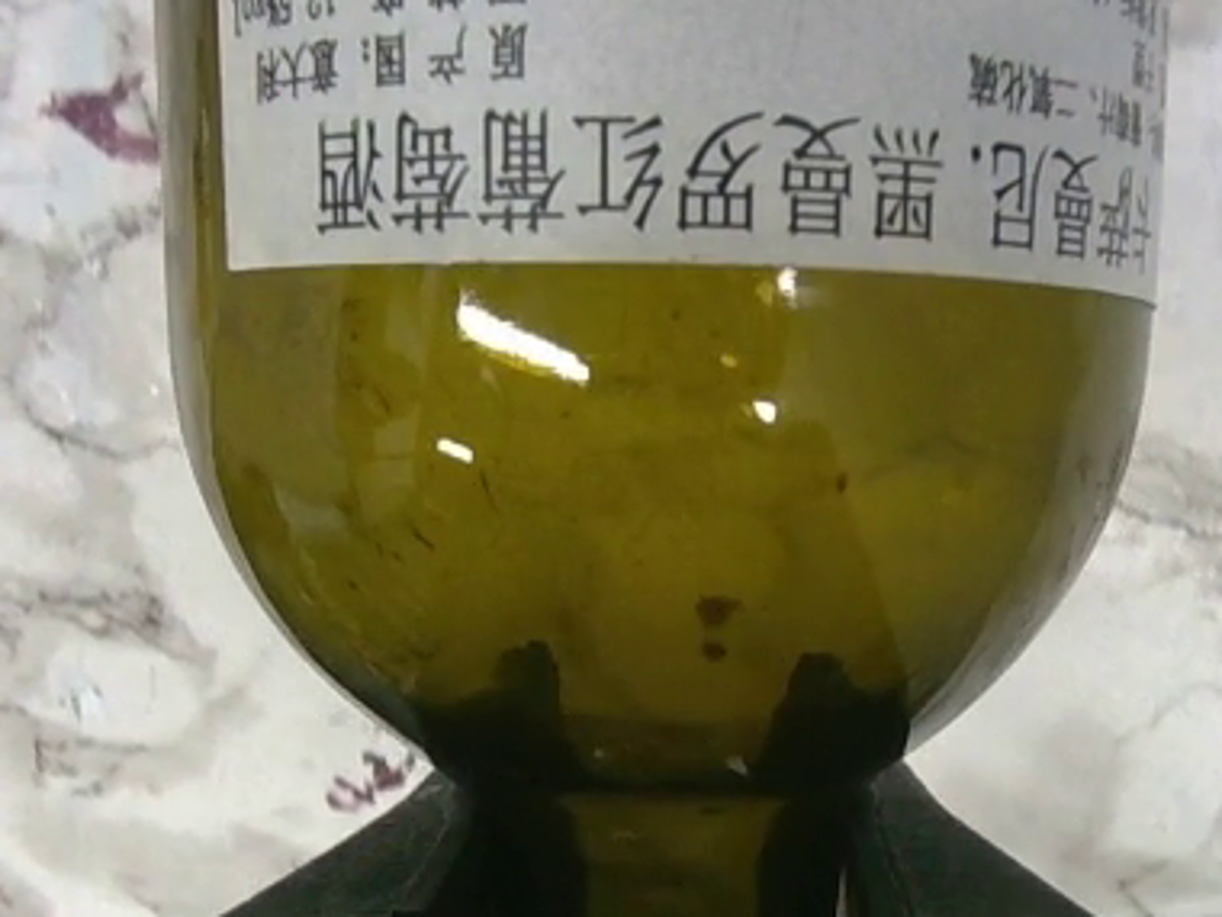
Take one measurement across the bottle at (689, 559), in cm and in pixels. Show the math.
Physical size ~ 7.1 cm
Opposite edges: (239, 559), (1082, 559)
Size in pixels = 1082 - 239 = 843 px
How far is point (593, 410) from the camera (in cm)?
8.7
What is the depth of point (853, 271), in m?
0.088
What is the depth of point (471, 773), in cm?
10.6
